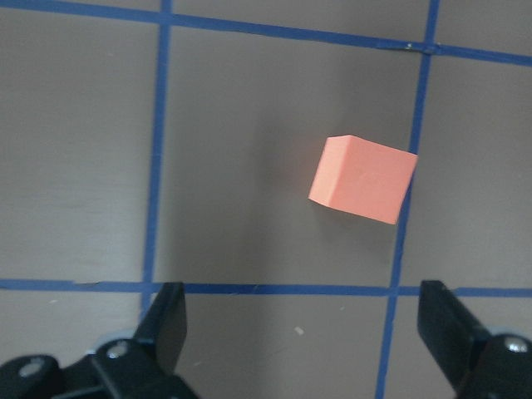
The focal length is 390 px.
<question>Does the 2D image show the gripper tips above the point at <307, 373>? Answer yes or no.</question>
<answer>yes</answer>
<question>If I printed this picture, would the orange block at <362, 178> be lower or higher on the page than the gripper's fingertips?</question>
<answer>higher</answer>
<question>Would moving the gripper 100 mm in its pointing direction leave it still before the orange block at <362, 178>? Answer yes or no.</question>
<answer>yes</answer>
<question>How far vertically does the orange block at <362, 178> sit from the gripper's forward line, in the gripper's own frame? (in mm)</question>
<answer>22 mm up</answer>
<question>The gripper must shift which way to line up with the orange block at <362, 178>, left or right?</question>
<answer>right</answer>
